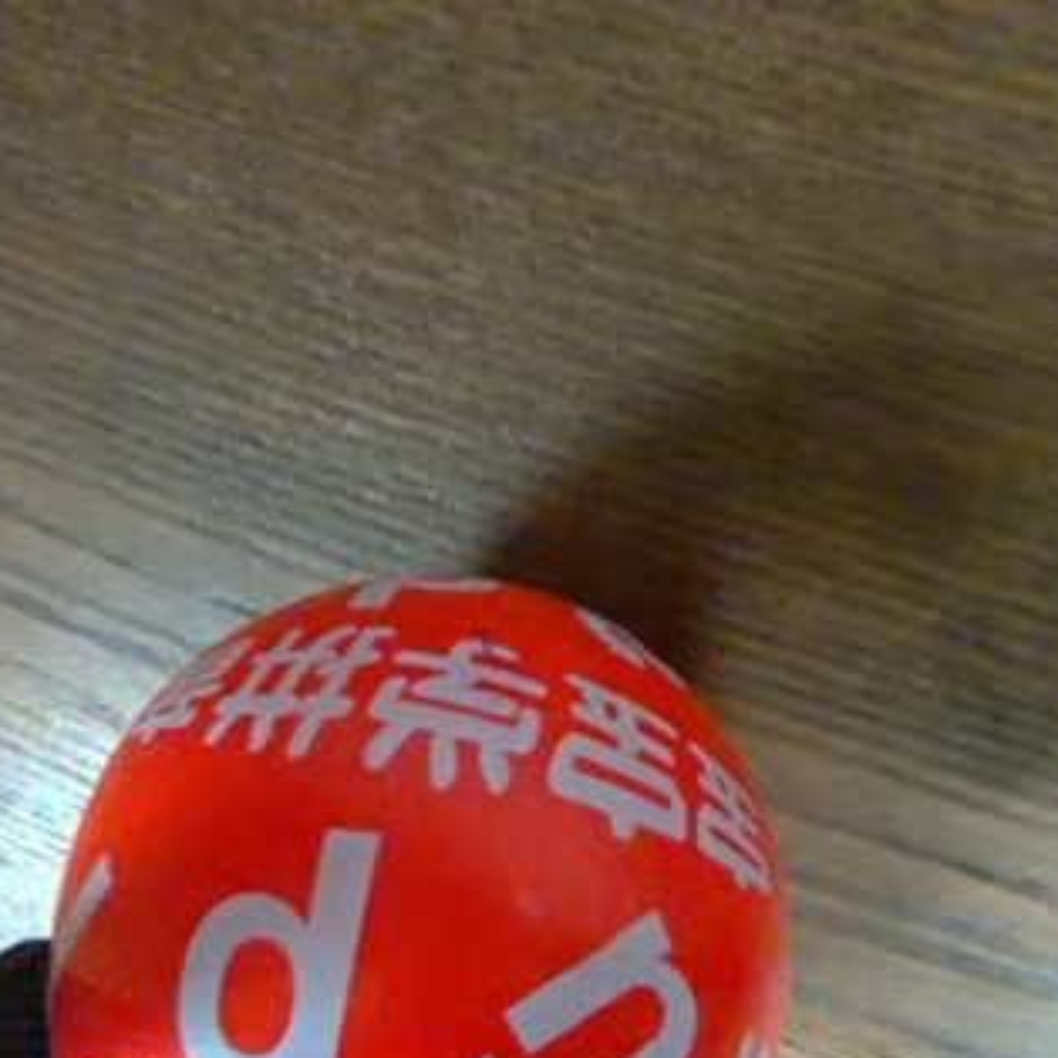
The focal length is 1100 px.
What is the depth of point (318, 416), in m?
0.133
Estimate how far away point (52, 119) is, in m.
0.135
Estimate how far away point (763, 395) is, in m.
0.118
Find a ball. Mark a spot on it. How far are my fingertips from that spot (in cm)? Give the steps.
Where the fingertips would meet: pixel (608, 996), depth ~ 9.5 cm
Ball: pixel (419, 988), depth ~ 7.2 cm
Ahead = object depth - fingertip depth = 7.2 - 9.5 = -2.3 cm
Right of the fingertips ~ -1.2 cm
Down from the fingertips ~ -0.9 cm
Total distance = sqrt(ahead**2 + right**2 + down**2) = sqrt((-2.3)**2 + (-1.2)**2 + (-0.9)**2) = 2.7 cm
